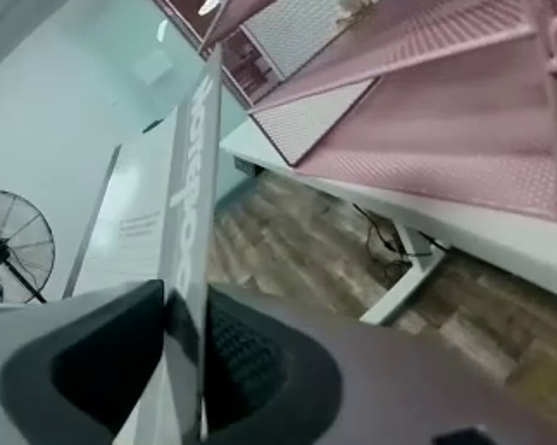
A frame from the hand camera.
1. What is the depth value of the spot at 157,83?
Roughly 1.713m from the viewpoint.
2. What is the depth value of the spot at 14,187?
Roughly 1.507m from the viewpoint.
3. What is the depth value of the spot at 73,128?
Roughly 1.571m from the viewpoint.
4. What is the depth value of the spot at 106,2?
Roughly 1.319m from the viewpoint.
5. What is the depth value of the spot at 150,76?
Roughly 1.673m from the viewpoint.
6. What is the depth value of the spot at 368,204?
Roughly 0.193m from the viewpoint.
